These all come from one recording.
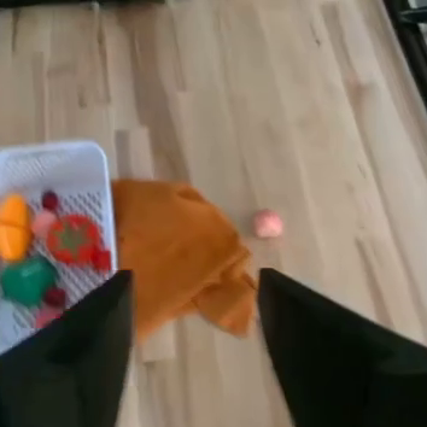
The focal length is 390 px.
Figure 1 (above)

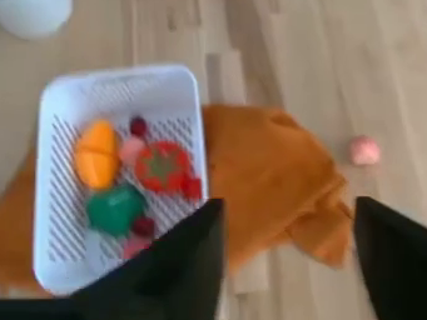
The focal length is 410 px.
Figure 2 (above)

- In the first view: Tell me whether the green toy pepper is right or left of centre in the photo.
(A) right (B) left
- (B) left
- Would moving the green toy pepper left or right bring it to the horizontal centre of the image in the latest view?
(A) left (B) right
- (B) right
